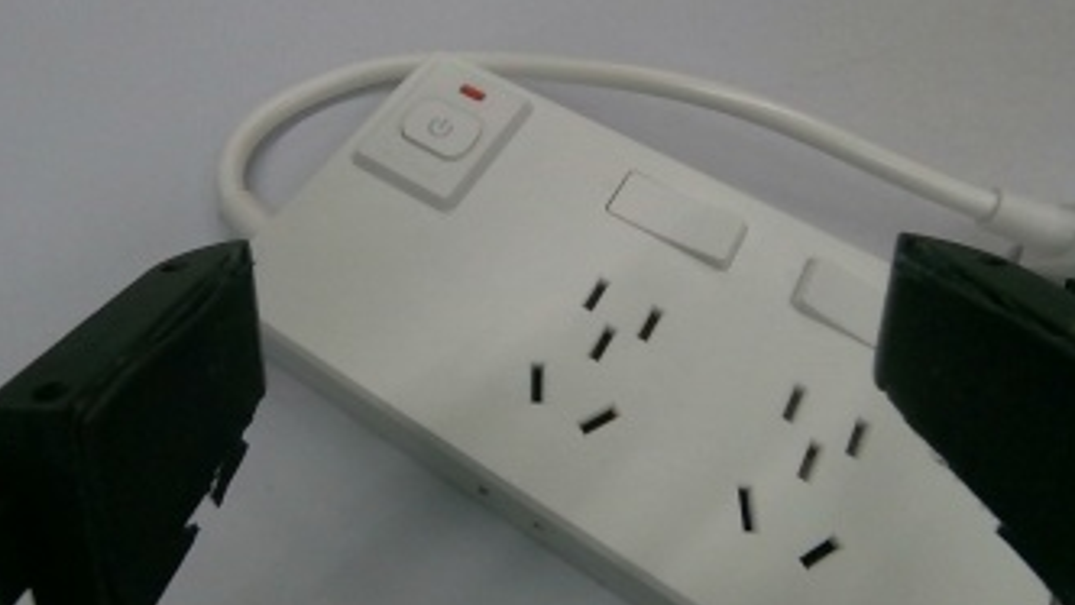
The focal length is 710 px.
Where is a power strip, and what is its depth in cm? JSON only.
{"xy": [594, 331], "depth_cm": 14.4}
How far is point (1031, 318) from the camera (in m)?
0.07
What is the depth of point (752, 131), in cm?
20.8
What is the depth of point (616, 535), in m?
0.12
